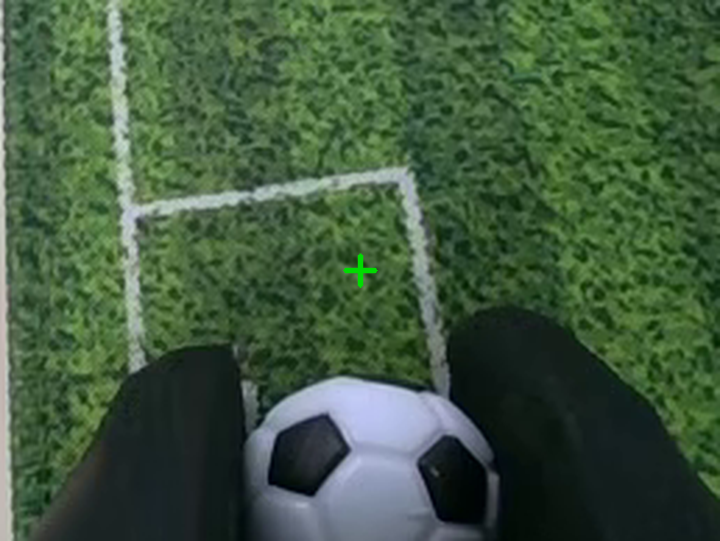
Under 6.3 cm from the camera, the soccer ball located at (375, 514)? No.
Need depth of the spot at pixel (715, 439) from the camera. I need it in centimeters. 10
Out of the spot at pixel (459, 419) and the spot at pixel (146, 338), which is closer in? spot at pixel (459, 419)
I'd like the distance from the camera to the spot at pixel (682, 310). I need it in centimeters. 11
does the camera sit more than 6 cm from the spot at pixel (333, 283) Yes.
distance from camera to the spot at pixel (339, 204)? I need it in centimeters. 11
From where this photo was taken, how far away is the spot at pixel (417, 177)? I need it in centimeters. 12
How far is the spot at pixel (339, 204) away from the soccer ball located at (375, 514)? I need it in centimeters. 4
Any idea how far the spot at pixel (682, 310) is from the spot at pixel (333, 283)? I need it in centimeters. 3
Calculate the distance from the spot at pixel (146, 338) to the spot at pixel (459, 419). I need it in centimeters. 4
